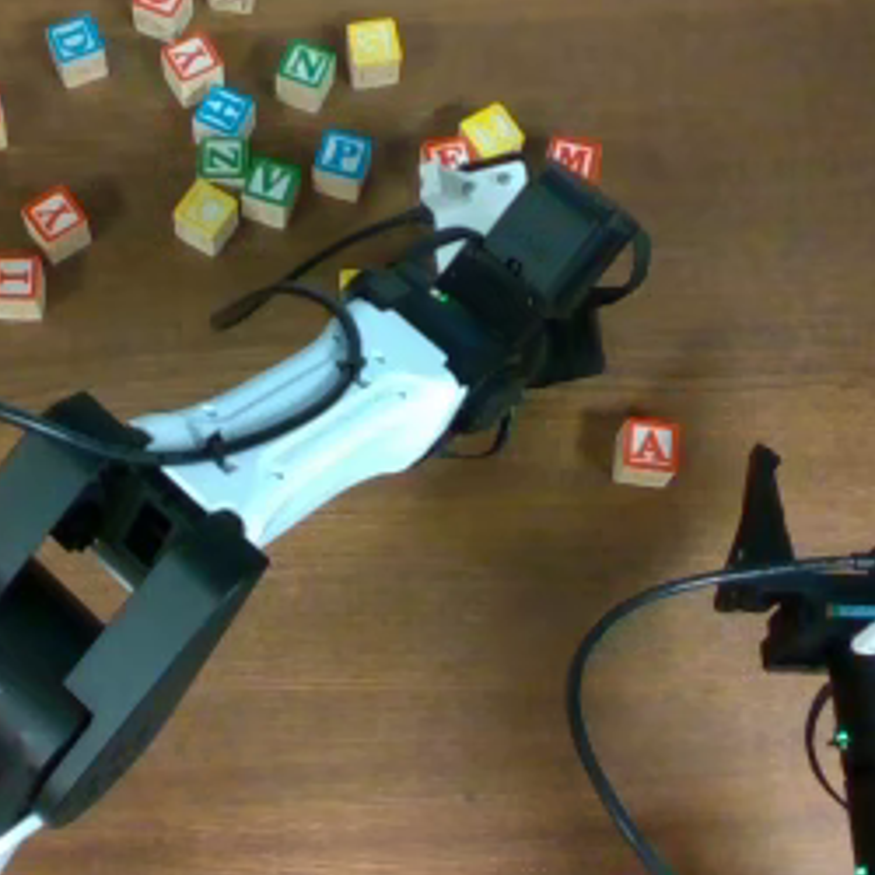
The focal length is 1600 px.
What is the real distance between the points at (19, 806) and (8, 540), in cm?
9.0
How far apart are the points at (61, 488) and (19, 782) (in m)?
0.10
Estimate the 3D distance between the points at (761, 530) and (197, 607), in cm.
32.6
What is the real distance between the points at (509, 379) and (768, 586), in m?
0.15
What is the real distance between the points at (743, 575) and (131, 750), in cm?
31.5
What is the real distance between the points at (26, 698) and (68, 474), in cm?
7.6
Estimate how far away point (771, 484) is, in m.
0.75
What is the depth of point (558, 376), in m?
0.86
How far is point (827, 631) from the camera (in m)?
0.71
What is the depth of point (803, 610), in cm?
70.2
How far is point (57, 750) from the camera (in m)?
0.53
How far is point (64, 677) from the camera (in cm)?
53.4
